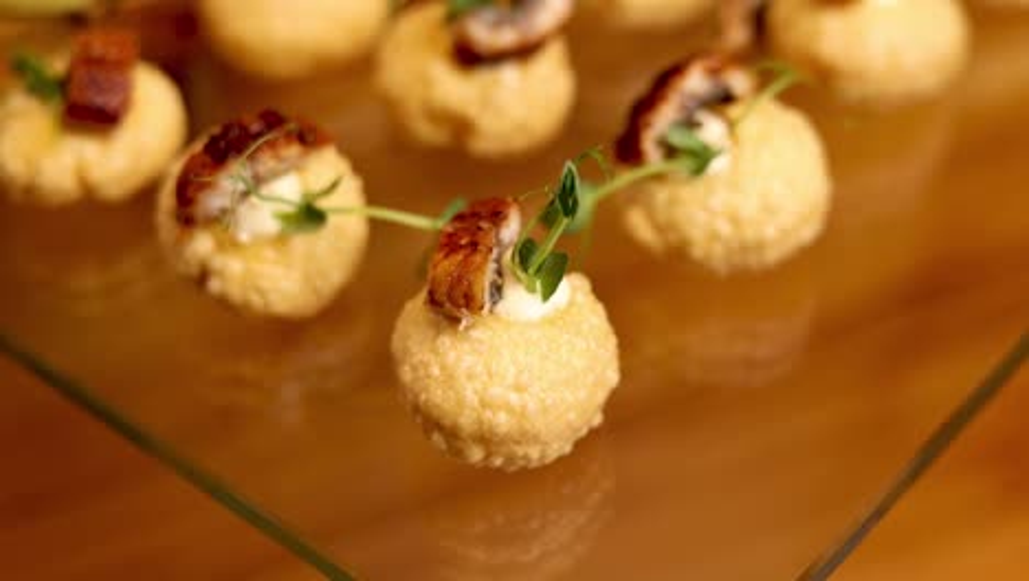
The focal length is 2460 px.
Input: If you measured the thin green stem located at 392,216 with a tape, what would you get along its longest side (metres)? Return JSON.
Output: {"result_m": 0.02}
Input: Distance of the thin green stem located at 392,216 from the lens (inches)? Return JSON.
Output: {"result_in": 15}
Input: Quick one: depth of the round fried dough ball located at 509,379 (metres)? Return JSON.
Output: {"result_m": 0.37}
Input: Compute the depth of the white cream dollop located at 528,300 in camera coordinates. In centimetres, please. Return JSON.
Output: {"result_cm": 38}
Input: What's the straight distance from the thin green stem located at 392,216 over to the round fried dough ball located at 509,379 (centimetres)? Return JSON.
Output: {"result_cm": 3}
